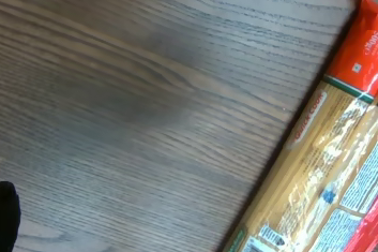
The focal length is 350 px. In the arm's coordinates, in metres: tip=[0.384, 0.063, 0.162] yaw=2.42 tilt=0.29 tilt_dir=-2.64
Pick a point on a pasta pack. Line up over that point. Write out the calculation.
Pasta pack: at (357, 154)
Going straight down, the gripper lands at: (173, 81)
Gap right in the picture ≈ 0.132 m
Gap up in the picture ≈ -0.049 m
Picture right, in the arm's axes = (cos(yaw), sin(yaw)) = (cos(2.42), sin(2.42)) = (-0.751, 0.661)
Picture up, in the arm's axes = (-sin(yaw), cos(yaw)) = (-0.661, -0.751)
Move = gap right × picture right + gap up × picture up = 0.132 × (-0.751, 0.661) + (-0.049) × (-0.661, -0.751) = (-0.067, 0.124) m
Goal = tip + move = (0.384, 0.063) + (-0.067, 0.124) = (0.317, 0.187) m
Length of the move = √((-0.067)² + 0.124²) = 0.141 m
Already lined up (within 0.02 m)? 0.141 ≥ 0.02, so no
